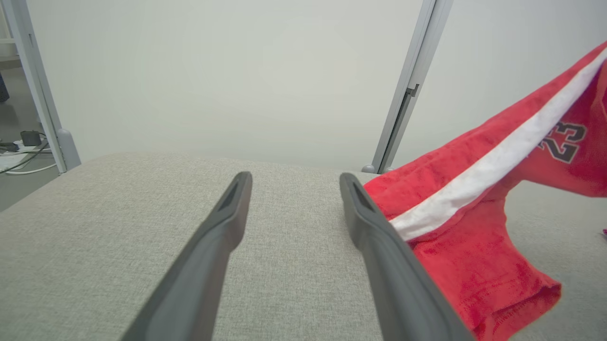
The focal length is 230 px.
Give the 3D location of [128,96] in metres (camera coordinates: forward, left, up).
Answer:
(0.650, 0.502, 0.191)

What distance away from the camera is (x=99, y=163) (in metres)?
0.376

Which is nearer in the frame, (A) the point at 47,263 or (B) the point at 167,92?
(A) the point at 47,263

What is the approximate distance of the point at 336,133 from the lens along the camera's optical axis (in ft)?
2.293

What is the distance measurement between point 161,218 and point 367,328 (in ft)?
0.802

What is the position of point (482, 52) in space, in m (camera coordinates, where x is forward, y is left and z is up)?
(0.585, -0.467, 0.289)

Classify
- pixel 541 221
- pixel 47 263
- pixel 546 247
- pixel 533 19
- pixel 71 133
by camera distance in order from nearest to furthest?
pixel 47 263 → pixel 546 247 → pixel 541 221 → pixel 533 19 → pixel 71 133

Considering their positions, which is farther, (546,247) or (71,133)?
(71,133)

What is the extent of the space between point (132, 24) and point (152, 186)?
500 millimetres

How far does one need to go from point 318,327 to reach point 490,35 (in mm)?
753

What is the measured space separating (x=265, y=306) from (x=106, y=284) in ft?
0.459

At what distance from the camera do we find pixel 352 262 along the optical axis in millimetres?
242

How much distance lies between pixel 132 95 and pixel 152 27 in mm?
202

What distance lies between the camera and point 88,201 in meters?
0.284

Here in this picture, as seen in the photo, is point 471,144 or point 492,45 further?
point 492,45

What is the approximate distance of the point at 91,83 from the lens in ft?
2.073

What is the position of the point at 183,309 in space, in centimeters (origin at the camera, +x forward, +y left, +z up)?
(5.2, 2.7, -3.3)

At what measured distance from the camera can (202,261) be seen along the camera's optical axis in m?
0.062

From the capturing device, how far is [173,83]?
24.90 inches

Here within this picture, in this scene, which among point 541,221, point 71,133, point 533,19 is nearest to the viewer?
point 541,221

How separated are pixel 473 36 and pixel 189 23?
0.712 meters

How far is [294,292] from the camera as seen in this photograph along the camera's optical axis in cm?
20.8

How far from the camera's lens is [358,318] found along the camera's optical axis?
19.5 centimetres
